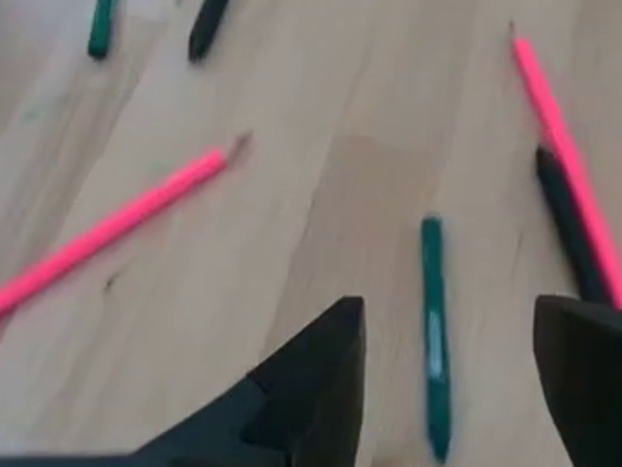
Work out whether point (403, 287) or point (578, 329) is the more distant one. Tell me briefly.
Given point (403, 287) and point (578, 329), the farther one from the lens is point (403, 287).

What distance is point (370, 455) from the camera at in m? Tell me briefly.
Measured from the camera, point (370, 455) is 0.199 m away.

Give me the difference in range between point (4, 71) and point (104, 362), the first being farther. (Unit: m) Tell me briefly.
From the viewpoint, point (4, 71) is farther than point (104, 362) by approximately 0.069 m.

